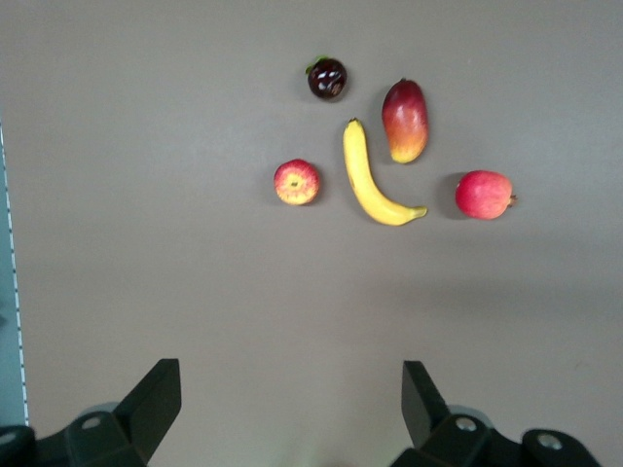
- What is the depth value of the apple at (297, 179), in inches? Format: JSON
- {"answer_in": 22.8}
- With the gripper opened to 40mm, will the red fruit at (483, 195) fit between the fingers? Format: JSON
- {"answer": false}
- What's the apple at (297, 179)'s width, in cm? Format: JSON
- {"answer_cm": 7.1}
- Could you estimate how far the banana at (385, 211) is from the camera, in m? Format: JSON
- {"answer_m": 0.599}
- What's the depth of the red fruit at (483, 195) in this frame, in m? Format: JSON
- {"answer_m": 0.545}
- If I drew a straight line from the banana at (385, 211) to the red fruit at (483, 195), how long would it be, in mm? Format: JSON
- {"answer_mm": 144}
